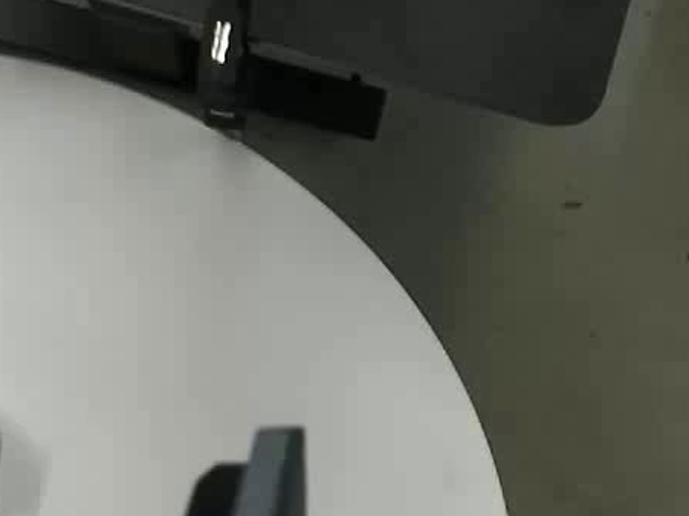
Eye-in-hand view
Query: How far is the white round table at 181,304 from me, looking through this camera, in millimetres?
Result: 611 millimetres
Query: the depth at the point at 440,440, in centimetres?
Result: 63 centimetres
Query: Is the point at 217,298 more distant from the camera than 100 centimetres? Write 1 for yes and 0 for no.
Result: 0
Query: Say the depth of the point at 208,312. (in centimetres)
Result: 61 centimetres
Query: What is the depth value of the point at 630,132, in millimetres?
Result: 1453 millimetres
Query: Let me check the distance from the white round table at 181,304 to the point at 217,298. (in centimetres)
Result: 2 centimetres
